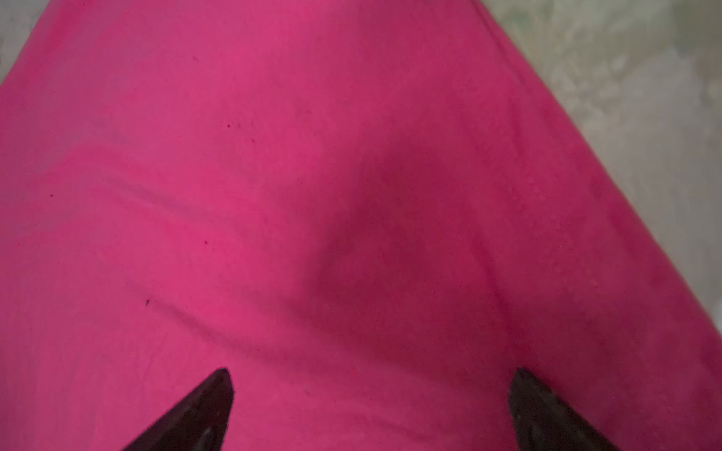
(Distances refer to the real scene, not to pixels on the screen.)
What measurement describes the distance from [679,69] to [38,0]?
388 millimetres

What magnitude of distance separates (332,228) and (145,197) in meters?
0.126

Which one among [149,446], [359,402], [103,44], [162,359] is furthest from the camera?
[103,44]

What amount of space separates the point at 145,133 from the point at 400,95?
0.515 feet

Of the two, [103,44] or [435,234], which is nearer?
[435,234]

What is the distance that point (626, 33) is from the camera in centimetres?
8.3

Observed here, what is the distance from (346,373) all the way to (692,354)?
0.110 meters

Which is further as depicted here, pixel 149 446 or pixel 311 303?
pixel 311 303

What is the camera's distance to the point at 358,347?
11.5cm

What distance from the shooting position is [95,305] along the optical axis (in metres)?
0.186

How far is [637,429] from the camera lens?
3.06 inches

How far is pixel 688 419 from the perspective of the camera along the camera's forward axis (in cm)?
7.4

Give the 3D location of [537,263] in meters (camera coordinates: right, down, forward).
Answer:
(0.058, 0.012, 0.091)

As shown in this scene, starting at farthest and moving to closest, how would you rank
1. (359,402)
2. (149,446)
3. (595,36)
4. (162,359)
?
(162,359) → (359,402) → (595,36) → (149,446)

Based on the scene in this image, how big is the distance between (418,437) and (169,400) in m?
0.135

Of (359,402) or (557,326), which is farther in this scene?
(359,402)

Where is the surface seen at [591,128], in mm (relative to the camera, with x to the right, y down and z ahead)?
(72, -28, 86)

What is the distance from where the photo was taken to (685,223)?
0.249 ft

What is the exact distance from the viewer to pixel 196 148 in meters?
0.157

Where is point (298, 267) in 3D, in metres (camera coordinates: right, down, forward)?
(-0.028, 0.018, 0.129)

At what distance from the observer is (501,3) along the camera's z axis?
9.8 cm

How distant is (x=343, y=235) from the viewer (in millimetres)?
120
